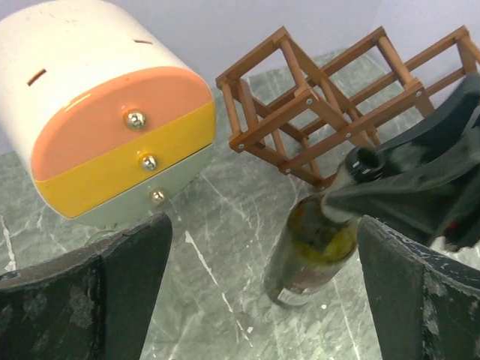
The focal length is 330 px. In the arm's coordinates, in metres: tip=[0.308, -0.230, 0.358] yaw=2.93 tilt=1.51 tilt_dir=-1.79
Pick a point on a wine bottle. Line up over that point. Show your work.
Wine bottle: pixel (312, 251)
Spot straight below the gripper: (232, 345)
Error right in the picture ≈ 0.059 m
Error up in the picture ≈ 0.046 m
Picture right, in the arm's axes = (cos(yaw), sin(yaw)) = (cos(2.93), sin(2.93)) = (-0.978, 0.210)
Picture up, in the arm's axes = (-sin(yaw), cos(yaw)) = (-0.210, -0.978)
Move = error right * picture right + error up * picture up = 0.059 * (-0.978, 0.210) + 0.046 * (-0.210, -0.978) = (-0.067, -0.033) m
Target = tip + move = (0.308, -0.230) + (-0.067, -0.033) = (0.241, -0.263) m
Length of the move = sqrt((-0.067)^2 + (-0.033)^2) = 0.075 m
Lined up before the move (within 0.02 m)? 0.075 >= 0.02, so no
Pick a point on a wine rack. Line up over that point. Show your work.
Wine rack: pixel (312, 101)
Spot straight below the gripper: (232, 345)
Error right in the picture ≈ 0.064 m
Error up in the picture ≈ 0.229 m
Picture right, in the arm's axes = (cos(yaw), sin(yaw)) = (cos(2.93), sin(2.93)) = (-0.978, 0.210)
Picture up, in the arm's axes = (-sin(yaw), cos(yaw)) = (-0.210, -0.978)
Move = error right * picture right + error up * picture up = 0.064 * (-0.978, 0.210) + 0.229 * (-0.210, -0.978) = (-0.111, -0.211) m
Target = tip + move = (0.308, -0.230) + (-0.111, -0.211) = (0.197, -0.441) m
Length of the move = sqrt((-0.111)^2 + (-0.211)^2) = 0.238 m
Lined up before the move (within 0.02 m)? 0.238 >= 0.02, so no
